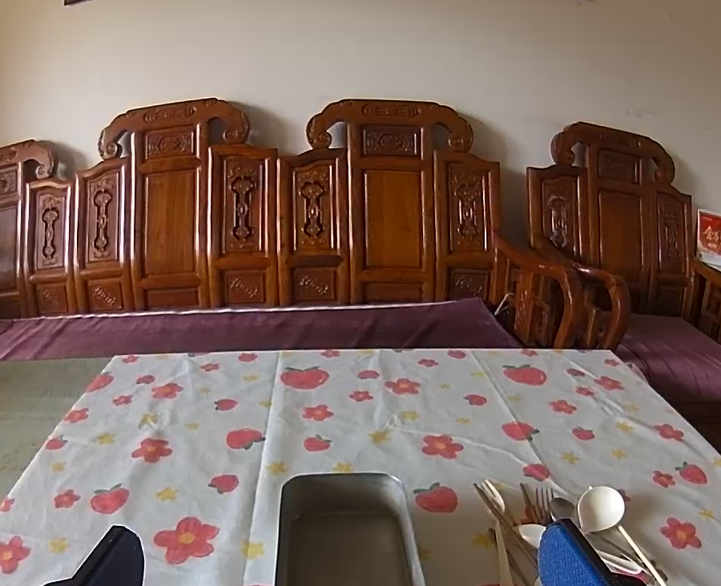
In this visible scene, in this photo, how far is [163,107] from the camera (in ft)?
4.831

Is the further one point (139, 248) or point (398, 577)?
point (139, 248)

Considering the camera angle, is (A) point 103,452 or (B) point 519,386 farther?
(B) point 519,386

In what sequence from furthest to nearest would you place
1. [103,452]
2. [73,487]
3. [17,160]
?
1. [17,160]
2. [103,452]
3. [73,487]

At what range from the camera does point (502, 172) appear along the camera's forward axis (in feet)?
5.277

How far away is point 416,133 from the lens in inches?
60.36

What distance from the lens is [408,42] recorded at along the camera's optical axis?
1.498 meters

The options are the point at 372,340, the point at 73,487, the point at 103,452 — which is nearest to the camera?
the point at 73,487

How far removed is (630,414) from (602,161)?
1.163m

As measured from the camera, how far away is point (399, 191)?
5.083 feet

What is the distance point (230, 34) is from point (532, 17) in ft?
3.347

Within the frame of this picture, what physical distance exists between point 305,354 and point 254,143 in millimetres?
935

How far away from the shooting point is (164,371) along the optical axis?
822mm

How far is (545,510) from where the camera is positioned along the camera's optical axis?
0.497 m

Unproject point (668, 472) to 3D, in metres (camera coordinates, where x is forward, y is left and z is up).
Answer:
(0.556, -0.435, -0.227)

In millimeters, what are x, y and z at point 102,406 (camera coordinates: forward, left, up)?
(703, 418, -168)

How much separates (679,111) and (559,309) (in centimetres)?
118.7

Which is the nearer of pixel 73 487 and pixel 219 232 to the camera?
pixel 73 487

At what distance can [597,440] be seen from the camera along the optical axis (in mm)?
634

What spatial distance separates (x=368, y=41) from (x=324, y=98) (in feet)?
0.818

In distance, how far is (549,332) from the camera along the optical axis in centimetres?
113.7

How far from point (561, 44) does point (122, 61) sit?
1.505m

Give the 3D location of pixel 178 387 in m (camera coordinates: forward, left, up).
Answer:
(0.765, 0.302, -0.149)
